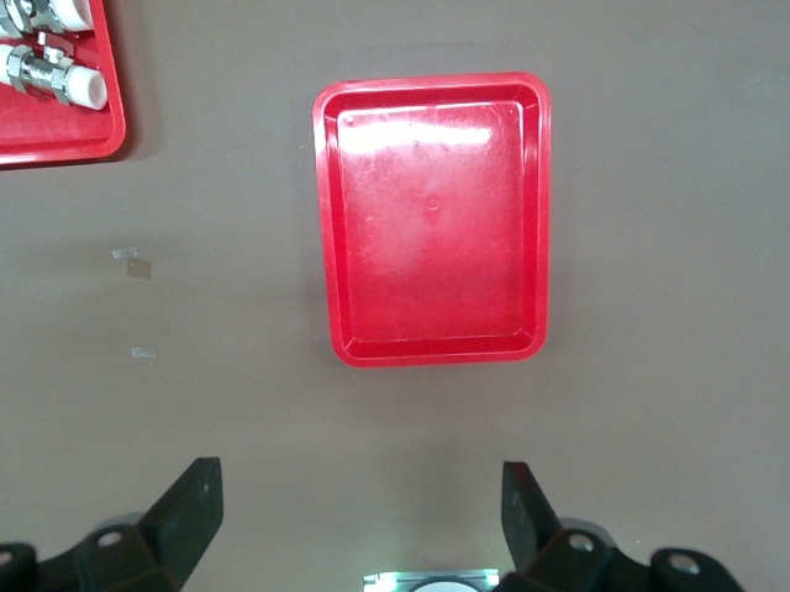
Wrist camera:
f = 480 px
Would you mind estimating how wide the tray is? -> ~10.5 inches
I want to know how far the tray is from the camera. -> ~23.9 inches
